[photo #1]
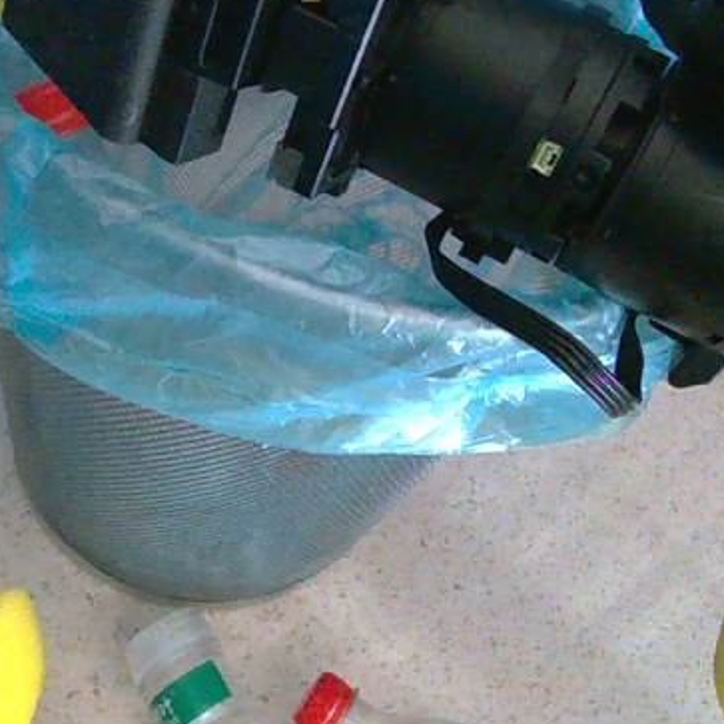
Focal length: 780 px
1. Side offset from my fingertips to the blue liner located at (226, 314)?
3.4 centimeters left
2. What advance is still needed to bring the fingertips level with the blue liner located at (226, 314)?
roughly 8.9 centimeters
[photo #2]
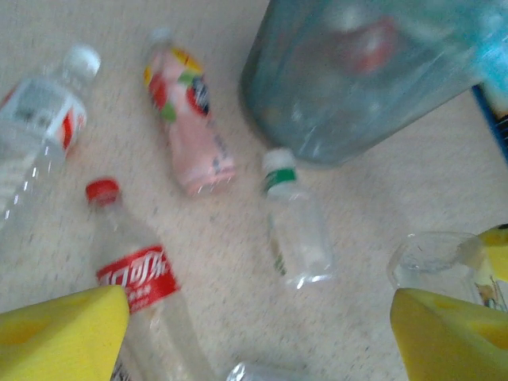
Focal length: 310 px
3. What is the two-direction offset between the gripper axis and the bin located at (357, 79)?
9.0 centimeters right, then 3.5 centimeters up
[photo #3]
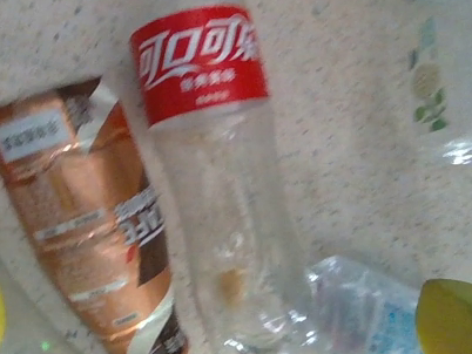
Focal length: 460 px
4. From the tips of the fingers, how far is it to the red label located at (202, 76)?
roughly 12.2 centimeters
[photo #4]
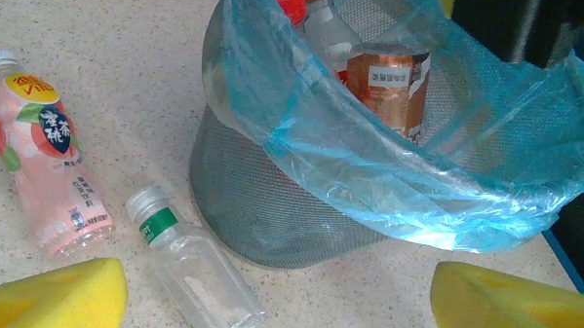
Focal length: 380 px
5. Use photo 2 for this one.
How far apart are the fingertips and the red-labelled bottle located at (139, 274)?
roughly 19.2 centimeters
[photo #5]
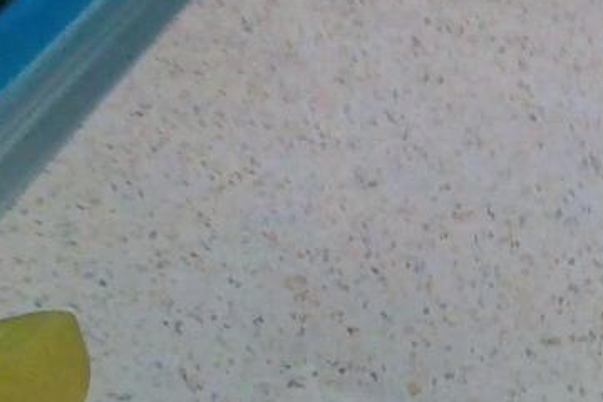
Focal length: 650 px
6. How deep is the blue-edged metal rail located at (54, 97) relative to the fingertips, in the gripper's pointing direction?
roughly 22.1 centimeters
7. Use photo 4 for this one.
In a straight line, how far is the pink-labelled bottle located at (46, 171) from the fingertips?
roughly 29.9 centimeters
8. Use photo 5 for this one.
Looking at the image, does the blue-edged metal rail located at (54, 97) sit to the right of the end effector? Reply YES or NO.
NO
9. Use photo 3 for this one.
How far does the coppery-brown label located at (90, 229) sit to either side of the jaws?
4.7 centimeters left
